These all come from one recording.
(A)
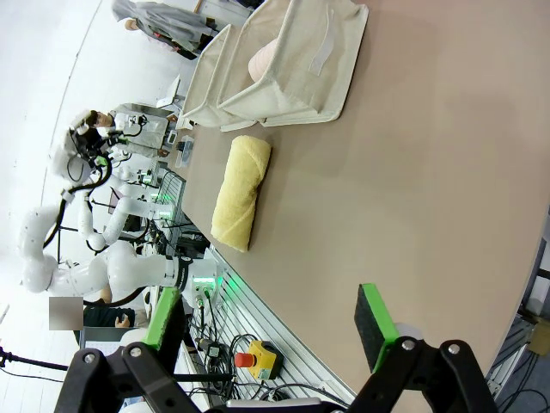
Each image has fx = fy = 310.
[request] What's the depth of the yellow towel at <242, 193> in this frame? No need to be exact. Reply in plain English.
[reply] 59 cm or so.
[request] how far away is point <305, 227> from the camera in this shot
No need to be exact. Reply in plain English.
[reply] 47 cm or so.
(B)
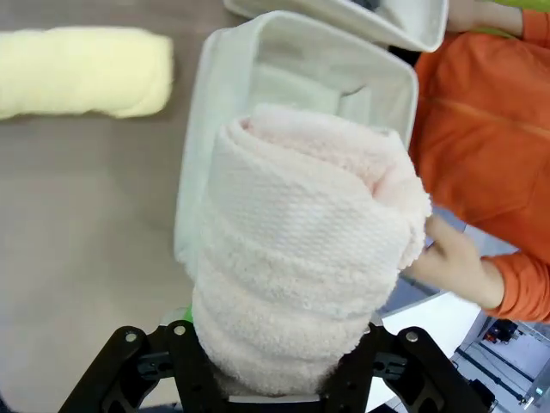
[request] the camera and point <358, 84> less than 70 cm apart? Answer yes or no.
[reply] yes
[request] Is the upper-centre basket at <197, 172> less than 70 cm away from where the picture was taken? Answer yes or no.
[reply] yes
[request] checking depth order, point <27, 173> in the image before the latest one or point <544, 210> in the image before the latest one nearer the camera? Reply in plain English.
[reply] Point <544, 210> in the image before the latest one is in front.
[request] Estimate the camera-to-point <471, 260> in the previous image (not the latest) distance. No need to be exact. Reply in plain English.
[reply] 24 cm, roughly.
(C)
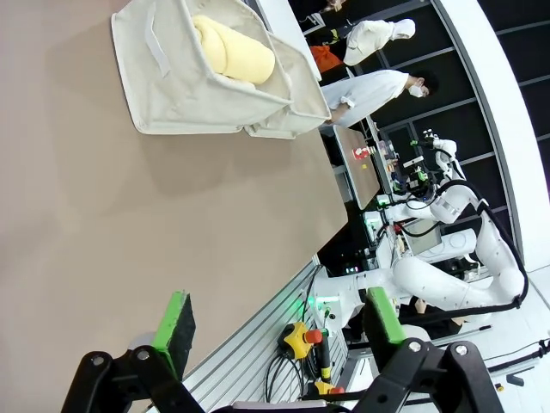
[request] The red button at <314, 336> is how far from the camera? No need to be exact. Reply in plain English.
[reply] The depth is 78 cm.
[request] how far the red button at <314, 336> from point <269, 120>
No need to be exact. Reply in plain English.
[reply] Close to 56 cm.
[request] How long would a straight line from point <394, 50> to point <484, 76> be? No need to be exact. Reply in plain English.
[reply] 119 cm or so.
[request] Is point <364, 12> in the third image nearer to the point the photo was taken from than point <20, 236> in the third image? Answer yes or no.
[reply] no
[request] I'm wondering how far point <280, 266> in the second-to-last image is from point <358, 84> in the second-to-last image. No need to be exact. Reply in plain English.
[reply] About 36 cm.
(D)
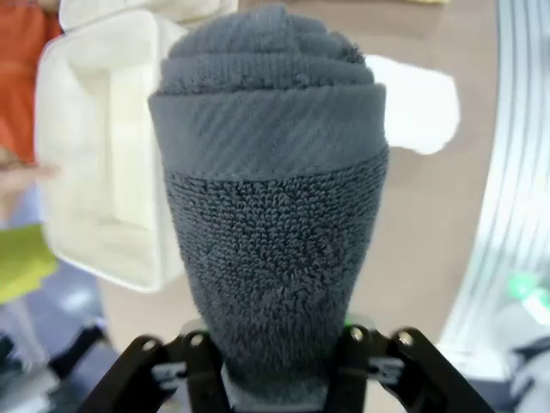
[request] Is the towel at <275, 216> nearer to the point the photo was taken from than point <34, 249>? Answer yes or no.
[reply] yes
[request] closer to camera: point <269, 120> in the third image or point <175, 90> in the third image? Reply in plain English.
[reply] Point <175, 90> in the third image is closer.
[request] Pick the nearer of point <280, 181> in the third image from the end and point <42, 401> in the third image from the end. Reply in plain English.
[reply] Point <280, 181> in the third image from the end, it seems.
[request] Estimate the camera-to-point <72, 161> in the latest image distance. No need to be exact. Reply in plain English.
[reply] 38 cm or so.
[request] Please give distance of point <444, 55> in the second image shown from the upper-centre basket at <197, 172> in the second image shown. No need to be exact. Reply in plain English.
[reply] I'd say 52 cm.
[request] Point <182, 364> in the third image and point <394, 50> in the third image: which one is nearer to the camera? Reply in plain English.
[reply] Point <182, 364> in the third image.
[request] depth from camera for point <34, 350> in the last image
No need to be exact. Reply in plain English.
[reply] Looks like 249 cm.
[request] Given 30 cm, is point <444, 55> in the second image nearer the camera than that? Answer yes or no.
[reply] no
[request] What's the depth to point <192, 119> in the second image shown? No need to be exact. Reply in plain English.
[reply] Close to 32 cm.
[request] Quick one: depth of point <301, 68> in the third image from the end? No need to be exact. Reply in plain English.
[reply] Approximately 35 cm.
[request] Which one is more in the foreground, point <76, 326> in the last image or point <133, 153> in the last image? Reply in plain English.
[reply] Point <133, 153> in the last image is in front.
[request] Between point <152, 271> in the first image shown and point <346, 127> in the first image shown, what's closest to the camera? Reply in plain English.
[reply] The nearer one is point <346, 127> in the first image shown.
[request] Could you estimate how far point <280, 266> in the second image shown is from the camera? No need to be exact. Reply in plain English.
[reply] I'd say 7 cm.
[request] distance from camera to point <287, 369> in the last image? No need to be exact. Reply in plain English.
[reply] Point <287, 369> in the last image sits about 10 cm away.
